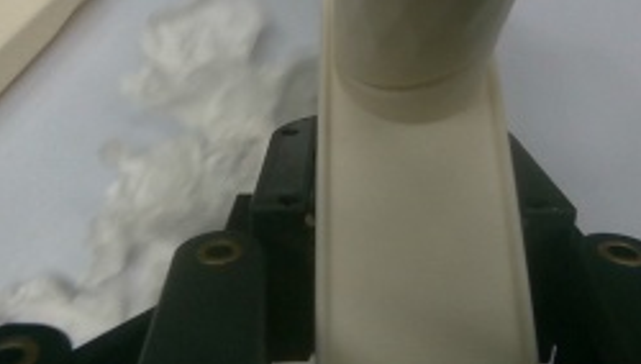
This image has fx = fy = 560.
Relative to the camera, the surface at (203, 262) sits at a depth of 2.9 inches.
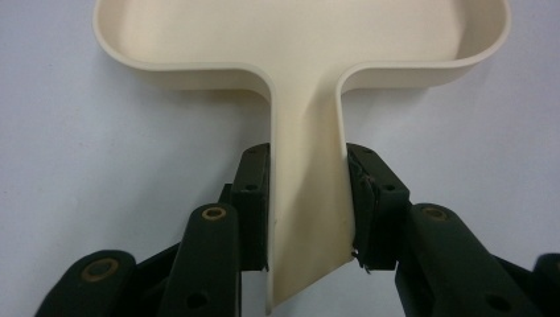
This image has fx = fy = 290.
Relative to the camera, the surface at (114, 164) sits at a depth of 5.5 inches.
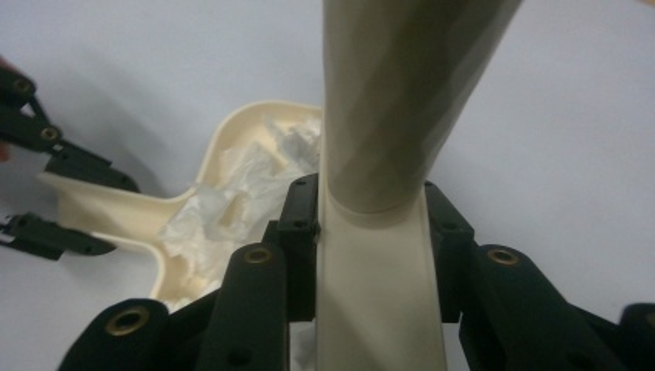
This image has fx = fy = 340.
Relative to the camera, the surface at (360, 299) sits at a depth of 2.9 inches.
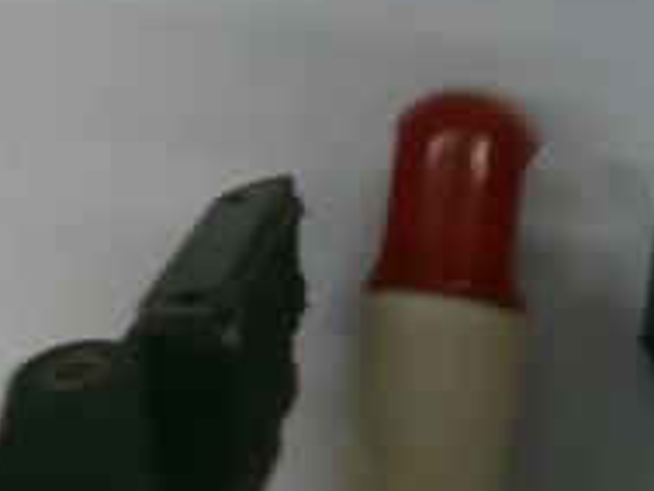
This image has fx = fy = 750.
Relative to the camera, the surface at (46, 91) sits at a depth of 5.5 inches.
